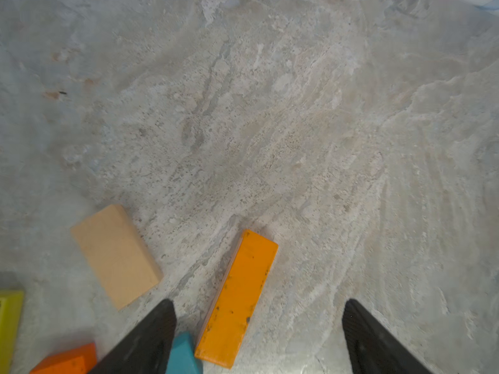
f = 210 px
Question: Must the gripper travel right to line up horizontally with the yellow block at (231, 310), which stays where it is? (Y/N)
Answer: N

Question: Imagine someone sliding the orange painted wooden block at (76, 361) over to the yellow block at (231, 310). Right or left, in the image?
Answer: right

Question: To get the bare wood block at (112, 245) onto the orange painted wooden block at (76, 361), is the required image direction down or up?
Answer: down

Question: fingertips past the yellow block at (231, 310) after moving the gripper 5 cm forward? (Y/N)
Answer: Y

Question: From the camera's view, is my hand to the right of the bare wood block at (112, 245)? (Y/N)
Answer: Y

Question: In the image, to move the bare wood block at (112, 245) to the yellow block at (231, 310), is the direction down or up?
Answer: down

